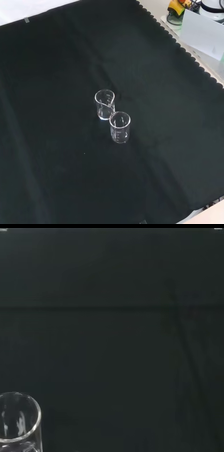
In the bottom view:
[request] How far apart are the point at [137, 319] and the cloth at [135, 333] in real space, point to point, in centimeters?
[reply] roughly 3.7 centimeters
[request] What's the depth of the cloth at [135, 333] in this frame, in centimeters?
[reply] roughly 72.7 centimeters
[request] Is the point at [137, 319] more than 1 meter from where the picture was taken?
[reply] no
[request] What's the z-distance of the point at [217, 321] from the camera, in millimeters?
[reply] roughly 763 millimeters
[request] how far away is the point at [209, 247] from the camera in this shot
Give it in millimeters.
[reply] roughly 951 millimeters
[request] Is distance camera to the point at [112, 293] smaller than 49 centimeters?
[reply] no
